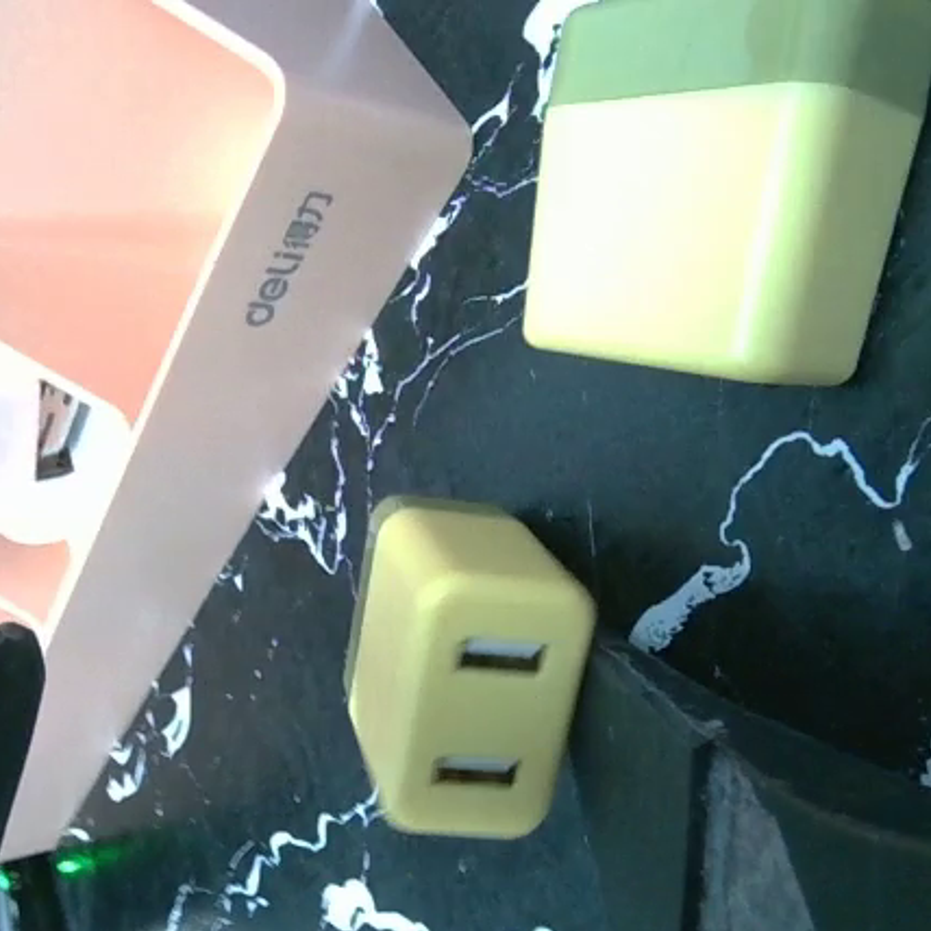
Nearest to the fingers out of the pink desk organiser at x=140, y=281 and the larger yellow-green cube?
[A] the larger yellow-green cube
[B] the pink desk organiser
A
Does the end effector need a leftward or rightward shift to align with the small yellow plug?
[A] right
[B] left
A
